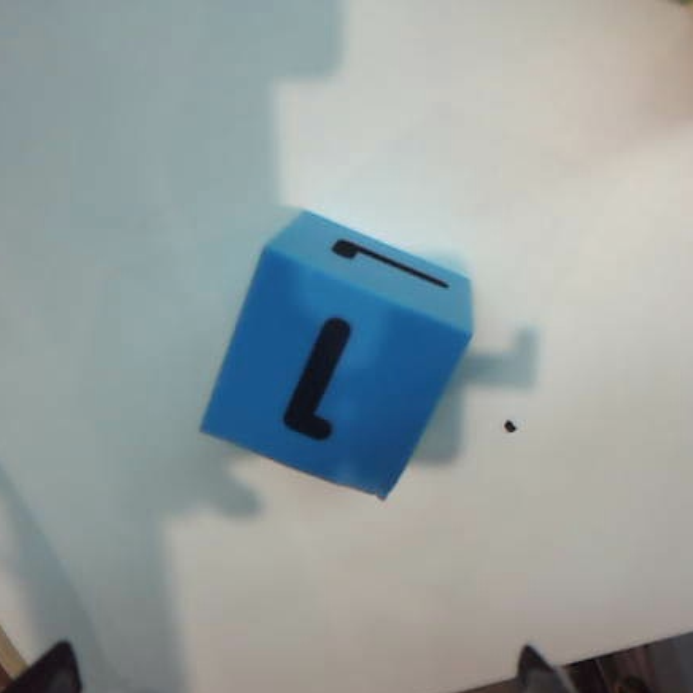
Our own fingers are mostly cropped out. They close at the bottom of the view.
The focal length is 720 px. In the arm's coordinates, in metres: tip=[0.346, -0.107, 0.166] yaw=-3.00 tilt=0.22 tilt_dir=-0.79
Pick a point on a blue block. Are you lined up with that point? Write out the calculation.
Blue block: pixel (355, 329)
Spot straight below the gripper: (369, 444)
Offset right in the picture ≈ -0.003 m
Offset up in the picture ≈ 0.029 m
Picture right, in the arm's axes = (cos(yaw), sin(yaw)) = (cos(-3.00), sin(-3.00)) = (-0.990, -0.141)
Picture up, in the arm's axes = (-sin(yaw), cos(yaw)) = (0.141, -0.990)
Move = offset right · picture right + offset up · picture up = -0.003 · (-0.990, -0.141) + 0.029 · (0.141, -0.990) = (0.007, -0.028) m
Goal = tip + move = (0.346, -0.107) + (0.007, -0.028) = (0.353, -0.135) m
Distance to move = √(0.007² + (-0.028)²) = 0.029 m
Lined up (within 0.02 m)? 0.029 ≥ 0.02, so no
